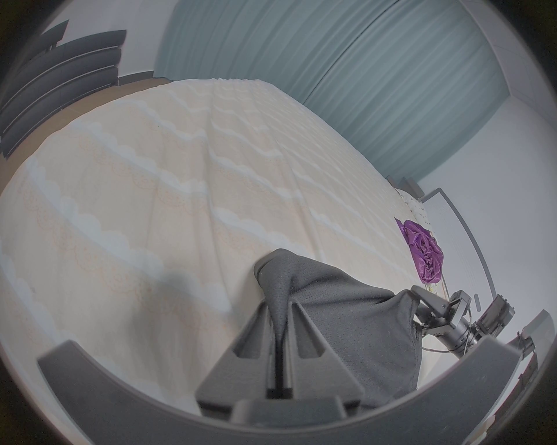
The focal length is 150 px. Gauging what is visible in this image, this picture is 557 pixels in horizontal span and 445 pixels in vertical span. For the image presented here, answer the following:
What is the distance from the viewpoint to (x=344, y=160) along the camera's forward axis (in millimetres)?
518

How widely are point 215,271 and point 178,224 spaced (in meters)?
0.046

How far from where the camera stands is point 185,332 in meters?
0.070

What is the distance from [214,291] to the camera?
0.094 metres

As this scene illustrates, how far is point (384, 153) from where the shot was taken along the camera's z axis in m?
1.352

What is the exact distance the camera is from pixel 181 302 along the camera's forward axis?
0.079 meters

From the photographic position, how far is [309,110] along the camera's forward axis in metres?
0.875

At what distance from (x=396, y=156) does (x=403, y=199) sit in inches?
21.63

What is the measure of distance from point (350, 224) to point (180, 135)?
0.970ft

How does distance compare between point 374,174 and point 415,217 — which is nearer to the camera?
point 374,174

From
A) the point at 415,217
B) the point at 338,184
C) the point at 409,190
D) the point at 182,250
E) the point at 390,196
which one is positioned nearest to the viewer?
the point at 182,250

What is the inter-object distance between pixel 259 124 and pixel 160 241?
288 millimetres

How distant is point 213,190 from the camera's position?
138 mm

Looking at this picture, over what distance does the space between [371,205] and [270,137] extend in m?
0.354

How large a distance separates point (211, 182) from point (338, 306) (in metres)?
0.180

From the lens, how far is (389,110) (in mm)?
1014

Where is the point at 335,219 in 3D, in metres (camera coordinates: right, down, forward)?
(0.095, -0.005, 0.237)

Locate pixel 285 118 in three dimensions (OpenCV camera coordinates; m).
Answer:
(0.026, -0.330, 0.418)

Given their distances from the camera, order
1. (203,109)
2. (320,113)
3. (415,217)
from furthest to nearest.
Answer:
(320,113) → (415,217) → (203,109)

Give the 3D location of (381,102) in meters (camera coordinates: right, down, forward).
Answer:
(0.961, -1.115, 0.977)

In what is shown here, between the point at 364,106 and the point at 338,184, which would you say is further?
the point at 364,106

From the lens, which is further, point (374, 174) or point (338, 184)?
point (374, 174)

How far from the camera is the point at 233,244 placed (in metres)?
0.121
